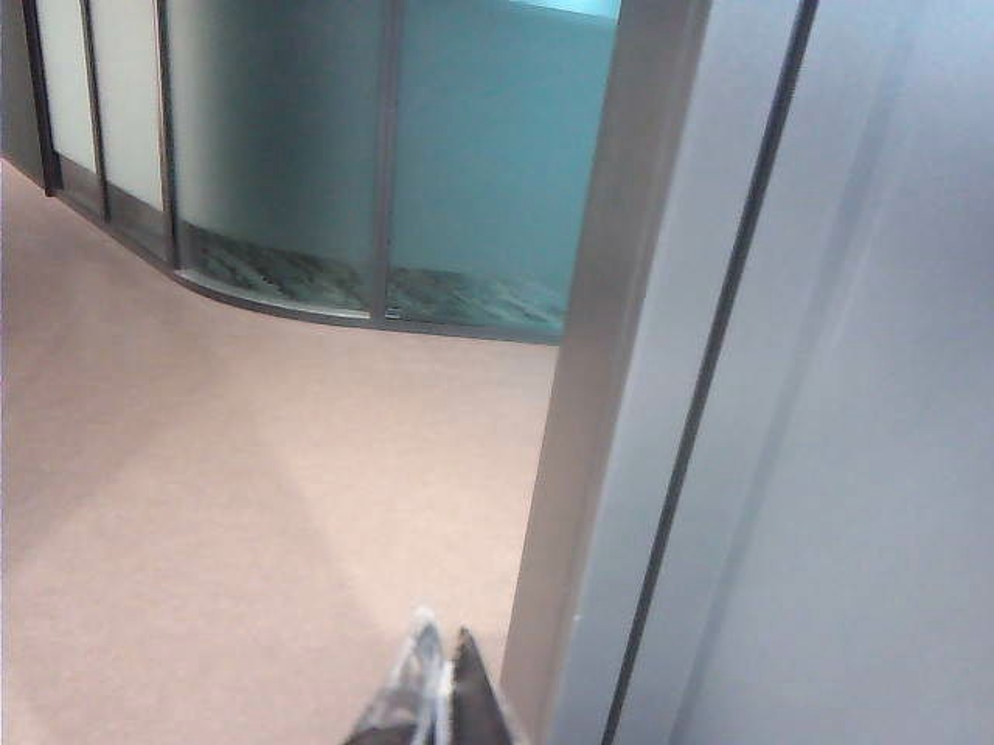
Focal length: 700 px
lateral offset of the grey metal frame post seen at (x=598, y=514) from the gripper fingers in cm? Digits only. Count left as positive. Answer: -3.8
Along the viewing direction, how far away is the grey metal frame post seen at (x=598, y=514) in cm? Digits only. Answer: 23.5
